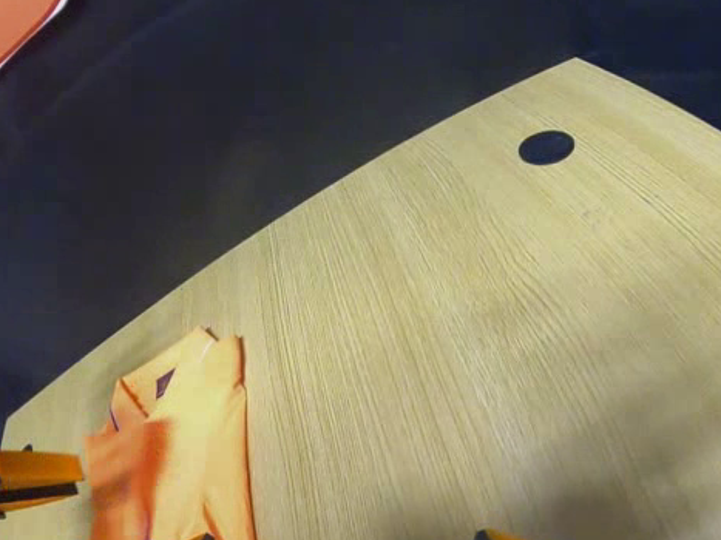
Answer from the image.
Operator: camera to the surface at column 291, row 48 distance pls
(in centimetres)
Robot: It's 43.0 cm away.
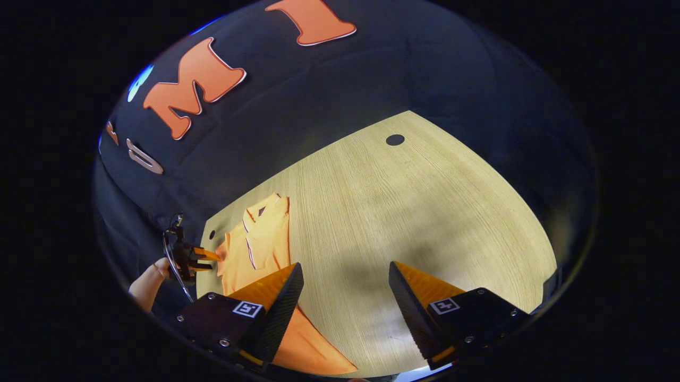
Operator: camera to the surface at column 391, row 100 distance pls
(in centimetres)
Robot: It's 44.3 cm away.
